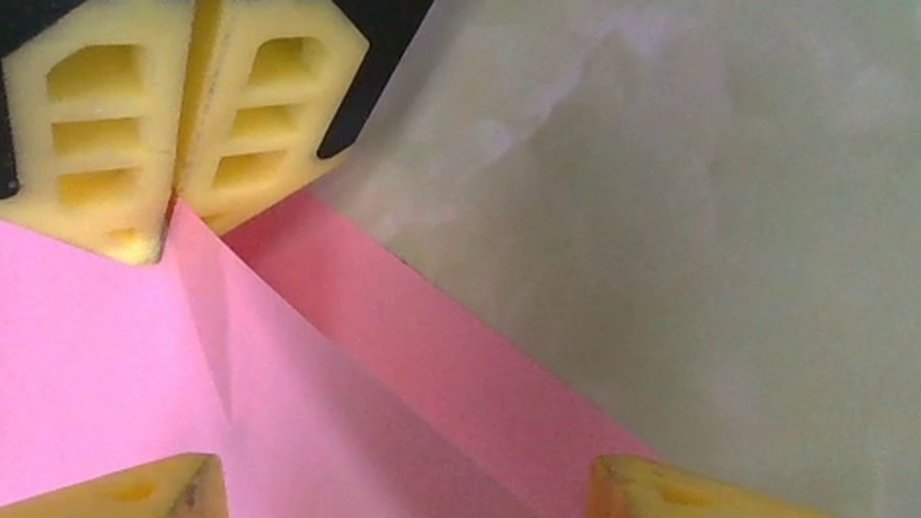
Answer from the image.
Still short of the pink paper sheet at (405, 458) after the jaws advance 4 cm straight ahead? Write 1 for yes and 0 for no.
0
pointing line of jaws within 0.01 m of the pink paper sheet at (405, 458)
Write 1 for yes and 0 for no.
0
